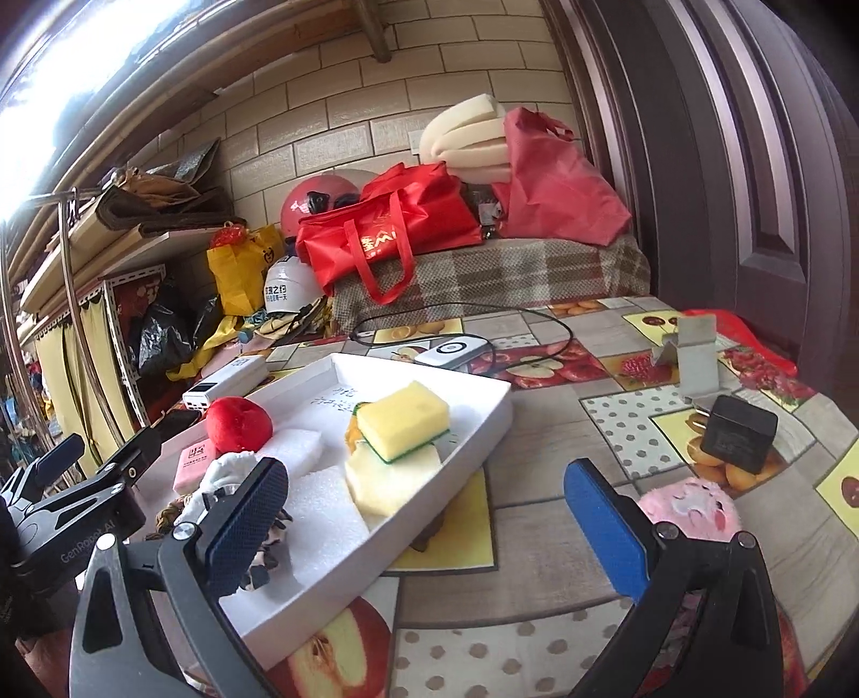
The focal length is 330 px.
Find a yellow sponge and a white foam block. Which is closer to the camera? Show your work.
Yellow sponge: at (413, 415), depth ≈ 22.2 cm
White foam block: at (296, 449), depth ≈ 25.3 cm
Comparison: 22.2 < 25.3
Closer: yellow sponge
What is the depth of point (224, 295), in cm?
80.6
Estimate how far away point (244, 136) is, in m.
0.844
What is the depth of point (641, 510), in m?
0.070
